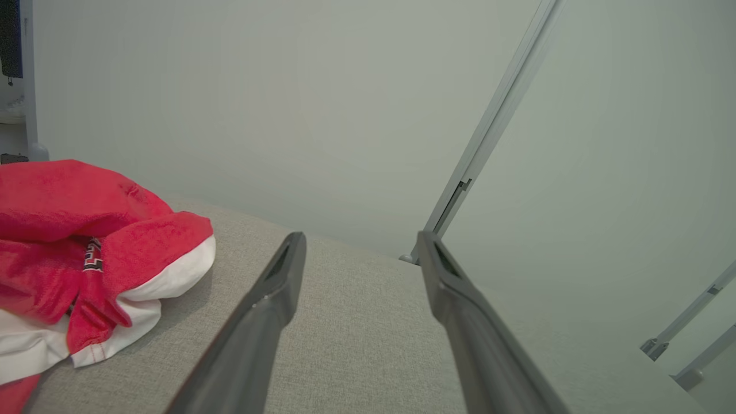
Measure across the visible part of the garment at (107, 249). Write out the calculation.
True size ~ 14.6 cm
Edges: (107, 170), (107, 357)
Apparent size = 357 - 170 = 187 px
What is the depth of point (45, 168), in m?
0.202
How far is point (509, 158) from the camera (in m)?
0.709
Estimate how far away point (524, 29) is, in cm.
58.9
